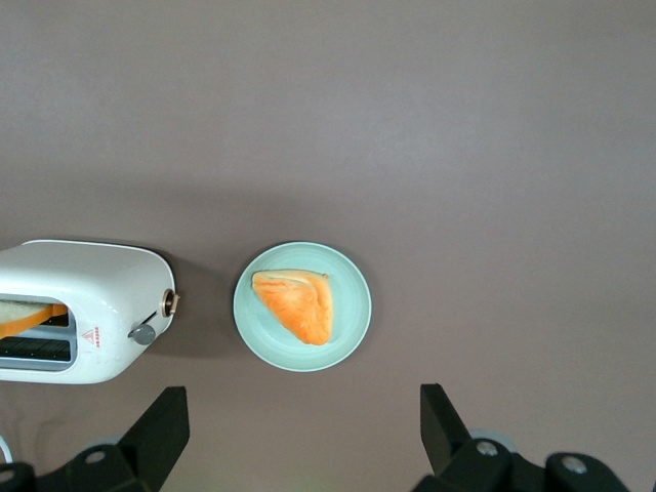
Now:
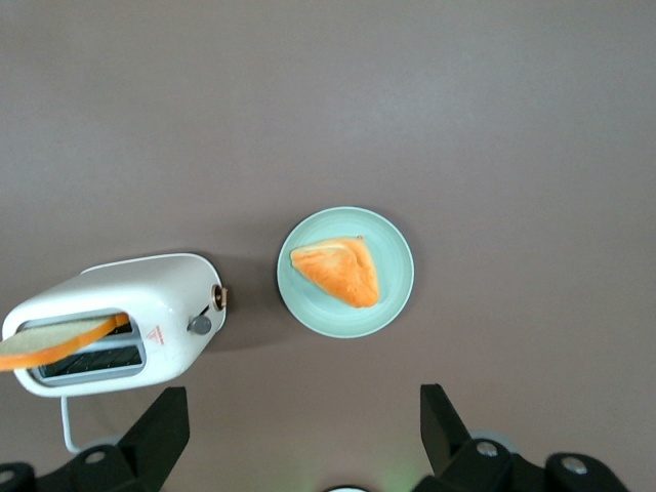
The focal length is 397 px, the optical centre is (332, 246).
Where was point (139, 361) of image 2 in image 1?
[68, 357]
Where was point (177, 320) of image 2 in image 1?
[120, 324]
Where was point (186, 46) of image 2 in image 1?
[197, 43]
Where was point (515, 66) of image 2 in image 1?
[509, 151]
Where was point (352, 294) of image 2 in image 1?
[304, 330]
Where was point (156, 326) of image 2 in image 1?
[95, 327]
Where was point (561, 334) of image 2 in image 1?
[491, 408]
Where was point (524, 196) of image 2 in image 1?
[489, 273]
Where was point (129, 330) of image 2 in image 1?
[65, 324]
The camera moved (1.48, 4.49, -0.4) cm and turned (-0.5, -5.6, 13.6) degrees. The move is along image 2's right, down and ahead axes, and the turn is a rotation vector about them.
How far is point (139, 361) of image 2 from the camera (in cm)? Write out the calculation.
Match in image 1: (68, 357)
Lens distortion: small
Corrected for the turn = (68, 357) rotated by (0.5, 5.6, -13.6) degrees = (151, 399)
Shift in y = 399 - 361 = 38 px
Pixels from centre = 399 - 246 = 153 px
Depth = (focal length * move down - pixels from centre * move ahead) / shift = (397 * 4.49 - 153 * (-0.4)) / 38 = (1782.53 - (-61.2)) / 38 = 1843.73 / 38 = 48.5 cm
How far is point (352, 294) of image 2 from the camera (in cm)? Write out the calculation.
Match in image 1: (304, 330)
Lens distortion: small
Corrected for the turn = (304, 330) rotated by (0.5, 5.6, -13.6) degrees = (363, 326)
Shift in y = 326 - 294 = 32 px
Pixels from centre = 326 - 246 = 80 px
Depth = (focal length * move down - pixels from centre * move ahead) / shift = (397 * 4.49 - 80 * (-0.4)) / 32 = (1782.53 - (-32)) / 32 = 1814.53 / 32 = 56.7 cm
